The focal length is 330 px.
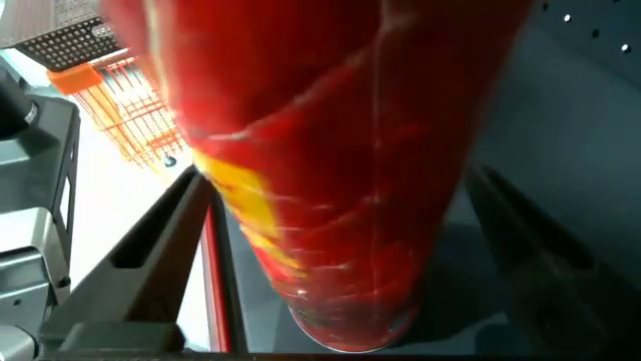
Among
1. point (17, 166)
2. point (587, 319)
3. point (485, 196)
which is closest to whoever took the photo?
point (587, 319)

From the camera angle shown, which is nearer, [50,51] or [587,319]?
[587,319]

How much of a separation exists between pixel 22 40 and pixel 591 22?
0.748 metres

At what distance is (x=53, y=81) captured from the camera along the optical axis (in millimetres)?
595

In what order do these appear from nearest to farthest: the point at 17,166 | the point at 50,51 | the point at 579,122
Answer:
the point at 579,122 → the point at 17,166 → the point at 50,51

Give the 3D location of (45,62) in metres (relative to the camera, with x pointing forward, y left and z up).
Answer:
(0.569, 0.479, 0.210)

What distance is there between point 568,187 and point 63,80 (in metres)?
0.769

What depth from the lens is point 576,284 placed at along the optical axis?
0.236ft

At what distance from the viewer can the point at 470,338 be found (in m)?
0.140

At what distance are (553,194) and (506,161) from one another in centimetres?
3.0

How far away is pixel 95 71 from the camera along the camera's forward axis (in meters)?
0.612

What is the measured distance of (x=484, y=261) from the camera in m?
0.159

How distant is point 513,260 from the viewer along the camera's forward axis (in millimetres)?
93

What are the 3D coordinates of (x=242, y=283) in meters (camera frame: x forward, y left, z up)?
(0.169, 0.039, -0.052)

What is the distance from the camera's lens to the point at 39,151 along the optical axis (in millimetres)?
394

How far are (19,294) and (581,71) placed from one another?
509 mm

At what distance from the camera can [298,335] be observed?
15.2cm

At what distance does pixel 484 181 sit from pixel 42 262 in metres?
0.403

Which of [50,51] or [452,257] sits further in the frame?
[50,51]

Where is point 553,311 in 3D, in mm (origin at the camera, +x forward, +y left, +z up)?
(76, -55, -30)

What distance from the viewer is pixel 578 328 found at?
6.9 centimetres

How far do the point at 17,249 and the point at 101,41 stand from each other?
0.417m

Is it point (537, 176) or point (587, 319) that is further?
point (537, 176)
